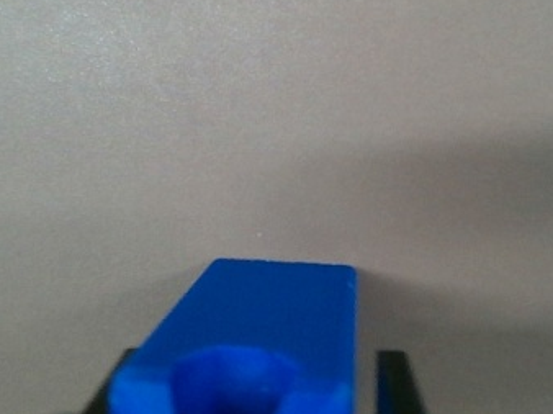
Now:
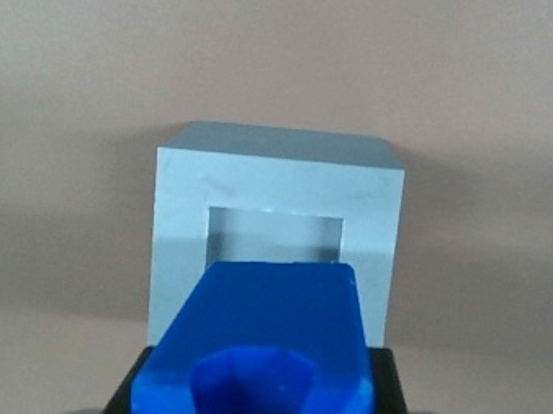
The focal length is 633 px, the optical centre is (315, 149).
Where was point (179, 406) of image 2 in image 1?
moved
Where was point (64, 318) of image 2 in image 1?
out of view
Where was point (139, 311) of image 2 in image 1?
out of view
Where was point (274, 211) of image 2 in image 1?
out of view
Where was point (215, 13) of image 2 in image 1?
out of view
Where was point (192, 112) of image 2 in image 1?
out of view
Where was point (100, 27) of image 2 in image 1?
out of view
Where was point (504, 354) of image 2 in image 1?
out of view
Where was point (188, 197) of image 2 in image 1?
out of view
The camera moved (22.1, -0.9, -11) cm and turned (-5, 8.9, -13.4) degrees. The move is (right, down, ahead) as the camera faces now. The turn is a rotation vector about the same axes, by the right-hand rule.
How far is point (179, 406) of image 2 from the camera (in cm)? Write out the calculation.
Same point in image 1: it moved, so can't triangulate
Depth by eye ≈ 11.2 cm
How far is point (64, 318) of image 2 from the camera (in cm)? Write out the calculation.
Same point in image 1: out of view, so can't triangulate
Depth by eye ≈ 31.5 cm
